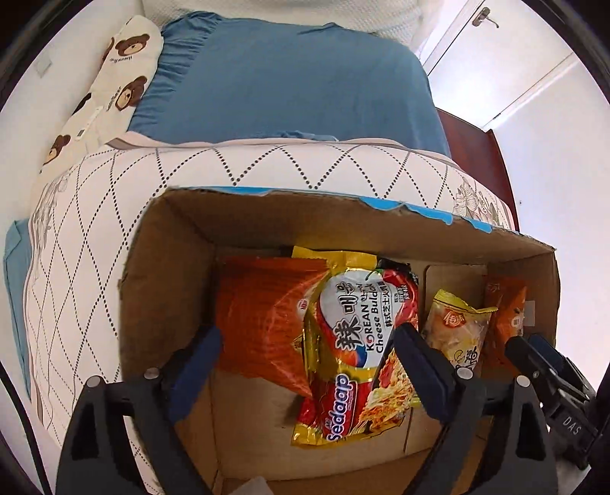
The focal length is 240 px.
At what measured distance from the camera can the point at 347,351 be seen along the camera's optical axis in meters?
0.150

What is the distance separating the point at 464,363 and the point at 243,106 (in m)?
0.820

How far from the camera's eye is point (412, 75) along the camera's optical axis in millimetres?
746

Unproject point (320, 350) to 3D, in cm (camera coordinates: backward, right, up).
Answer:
(-15.9, 0.8, -6.7)

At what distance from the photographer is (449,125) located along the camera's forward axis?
4.380 ft

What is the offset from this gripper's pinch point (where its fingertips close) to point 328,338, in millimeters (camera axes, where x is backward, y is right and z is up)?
(-21, 14, -20)

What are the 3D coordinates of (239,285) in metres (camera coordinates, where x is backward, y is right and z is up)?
(-0.136, -0.042, -0.017)

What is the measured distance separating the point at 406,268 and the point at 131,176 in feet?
0.873

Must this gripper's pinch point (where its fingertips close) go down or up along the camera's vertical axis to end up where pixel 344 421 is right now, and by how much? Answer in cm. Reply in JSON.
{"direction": "down", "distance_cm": 8.9}

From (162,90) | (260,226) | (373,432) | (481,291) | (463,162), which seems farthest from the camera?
(463,162)

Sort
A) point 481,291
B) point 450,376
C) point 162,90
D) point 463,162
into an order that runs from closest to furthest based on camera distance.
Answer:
point 450,376
point 481,291
point 162,90
point 463,162

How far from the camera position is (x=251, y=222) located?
11.7cm

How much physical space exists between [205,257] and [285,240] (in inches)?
2.28

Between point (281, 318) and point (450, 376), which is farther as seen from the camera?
point (281, 318)

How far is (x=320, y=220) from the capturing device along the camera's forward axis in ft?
0.372

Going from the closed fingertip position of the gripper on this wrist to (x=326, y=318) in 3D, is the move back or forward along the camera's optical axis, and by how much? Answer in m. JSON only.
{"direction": "forward", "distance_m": 0.025}

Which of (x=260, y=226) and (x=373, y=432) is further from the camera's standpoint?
(x=373, y=432)

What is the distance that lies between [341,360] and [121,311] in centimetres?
13.4

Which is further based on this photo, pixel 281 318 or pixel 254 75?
pixel 254 75

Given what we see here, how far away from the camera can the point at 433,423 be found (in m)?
0.189

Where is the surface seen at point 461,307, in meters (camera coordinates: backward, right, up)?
(-0.176, 0.139, -0.045)

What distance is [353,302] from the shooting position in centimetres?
16.3

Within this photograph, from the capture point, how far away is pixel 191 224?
0.117 metres

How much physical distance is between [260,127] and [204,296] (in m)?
0.624

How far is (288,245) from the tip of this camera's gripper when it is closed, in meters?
0.058

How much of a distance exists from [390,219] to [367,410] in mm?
144

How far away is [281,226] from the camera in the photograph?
0.124 metres
